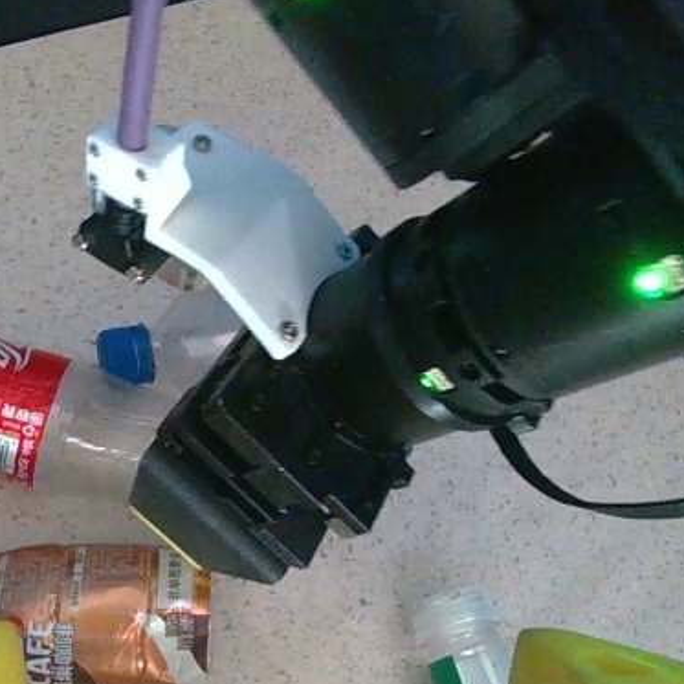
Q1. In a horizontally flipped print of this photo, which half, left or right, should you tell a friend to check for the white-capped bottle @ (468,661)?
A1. left

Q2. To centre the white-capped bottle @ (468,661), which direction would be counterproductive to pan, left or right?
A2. left

